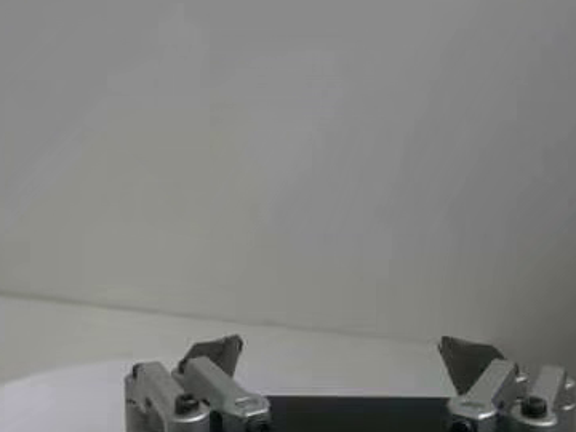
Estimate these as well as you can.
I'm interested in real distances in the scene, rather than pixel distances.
direct distance the spot at (149, 68)–the spot at (472, 178):
36.2 cm
the spot at (172, 154) depth from viewpoint:
57.6 cm
spatial distance the spot at (172, 154) to the spot at (56, 234):
16.5 cm
camera depth of the spot at (485, 274):
57.4 cm
line length the spot at (228, 24) to the spot at (485, 274):
38.6 cm
lens-to-spot at (228, 24) distance:
54.4 cm
